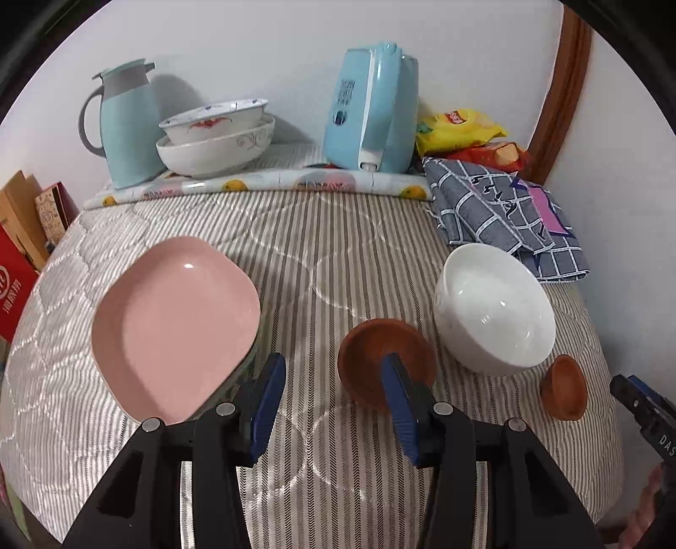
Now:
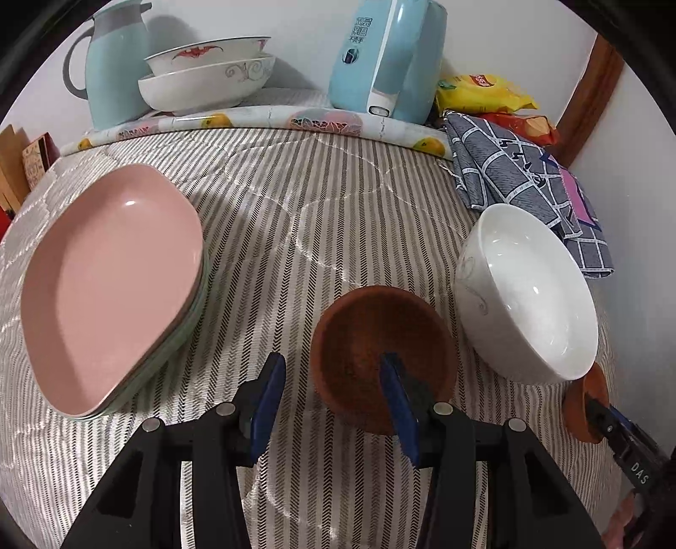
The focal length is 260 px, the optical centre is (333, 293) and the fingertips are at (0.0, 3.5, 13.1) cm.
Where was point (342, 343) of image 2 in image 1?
[357, 359]
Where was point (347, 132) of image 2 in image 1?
[344, 189]
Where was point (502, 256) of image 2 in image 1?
[469, 285]
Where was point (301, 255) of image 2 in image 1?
[321, 300]
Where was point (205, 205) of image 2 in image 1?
[242, 265]
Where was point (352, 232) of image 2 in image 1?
[356, 278]
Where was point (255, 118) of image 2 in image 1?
[267, 183]
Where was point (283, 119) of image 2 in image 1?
[290, 184]
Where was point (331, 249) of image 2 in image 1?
[342, 293]
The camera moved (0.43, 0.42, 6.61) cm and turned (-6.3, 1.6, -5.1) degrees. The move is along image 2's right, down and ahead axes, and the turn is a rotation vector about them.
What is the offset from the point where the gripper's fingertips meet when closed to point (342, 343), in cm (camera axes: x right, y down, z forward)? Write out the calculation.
Match in image 1: (357, 359)
Lens distortion: small
Without the rotation = (357, 359) rotated by (6.3, -1.6, 5.1) degrees = (345, 331)
Shift in y = 331 − 343 = -12 px
Pixels from centre = 331 − 293 = 38 px
Depth = (focal length × move down − pixels from centre × move ahead) ÷ shift = (260 × 0.42 − 38 × 6.61) ÷ (-12) = (109.2 − 251.18) ÷ (-12) = -141.98 ÷ (-12) = 11.8 cm
Right of the camera = (x − centre x) × depth ÷ focal length = (342 − 333) × 11.8 ÷ 260 = 0.4 cm
Down from the camera = (y − centre y) × depth ÷ focal length = (343 − 293) × 11.8 ÷ 260 = 2.3 cm
From the fingertips = (right, down, depth) − fingertips = (0.4, 2.3, 11.8) − (0.0, 3.5, 13.1) = (0.4, -1.2, -1.3) cm
Between the fingers? maybe
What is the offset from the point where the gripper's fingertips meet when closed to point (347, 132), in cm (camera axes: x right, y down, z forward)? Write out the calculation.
Match in image 1: (344, 189)
Lens distortion: too large to triangulate
Estimated depth ≈ 24.3 cm
Right of the camera ≈ 1.5 cm
Down from the camera ≈ -17.5 cm
From the fingertips = (right, down, depth) − fingertips = (1.5, -17.5, 24.3) − (0.0, 3.5, 13.1) = (1.5, -21.0, 11.2) cm
Between the fingers? no
